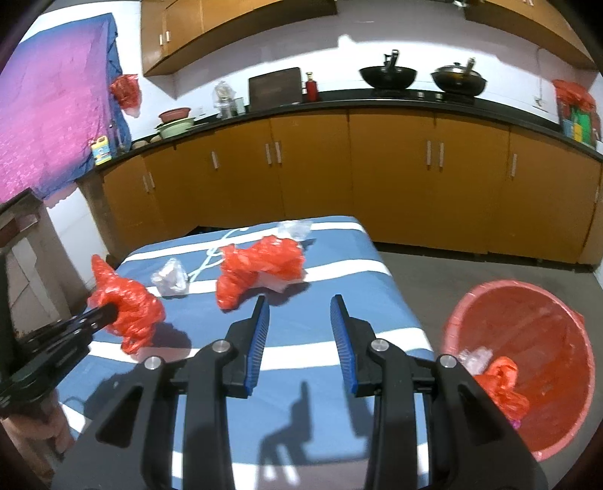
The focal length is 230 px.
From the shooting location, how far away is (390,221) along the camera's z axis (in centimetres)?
107.3

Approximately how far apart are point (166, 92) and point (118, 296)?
2.350 metres

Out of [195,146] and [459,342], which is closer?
[459,342]

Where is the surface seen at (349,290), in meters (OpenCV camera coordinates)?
(0.064, 0.058, 0.293)

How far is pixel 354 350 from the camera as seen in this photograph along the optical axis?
0.260 feet

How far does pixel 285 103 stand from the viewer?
137.6cm

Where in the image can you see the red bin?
(528, 339)

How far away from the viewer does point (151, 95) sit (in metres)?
1.444

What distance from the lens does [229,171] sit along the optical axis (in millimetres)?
1259

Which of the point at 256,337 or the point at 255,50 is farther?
the point at 255,50

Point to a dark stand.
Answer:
(2, 290)

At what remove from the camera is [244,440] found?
145 mm

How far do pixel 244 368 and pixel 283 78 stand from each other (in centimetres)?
173.2

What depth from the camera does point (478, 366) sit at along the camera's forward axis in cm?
16.3

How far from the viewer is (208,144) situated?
1.209 metres

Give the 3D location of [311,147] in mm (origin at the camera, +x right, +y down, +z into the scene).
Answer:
(51, -460, 1018)

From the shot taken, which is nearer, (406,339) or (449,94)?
(406,339)

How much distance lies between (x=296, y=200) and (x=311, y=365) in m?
1.056

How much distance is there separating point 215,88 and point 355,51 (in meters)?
1.002

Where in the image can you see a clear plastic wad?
(172, 279)
